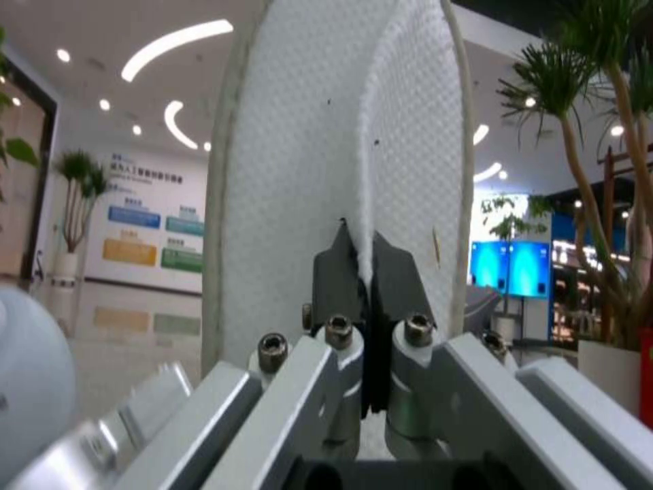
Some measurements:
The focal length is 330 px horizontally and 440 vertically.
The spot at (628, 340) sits 1.62 m from the camera.
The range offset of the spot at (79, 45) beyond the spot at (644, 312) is 2.90 m.
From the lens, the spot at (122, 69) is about 4.89 m away.
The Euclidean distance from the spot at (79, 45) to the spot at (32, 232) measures 2.82 m.
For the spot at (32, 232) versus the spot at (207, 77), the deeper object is the spot at (32, 232).
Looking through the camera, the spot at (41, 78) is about 5.34 m away.
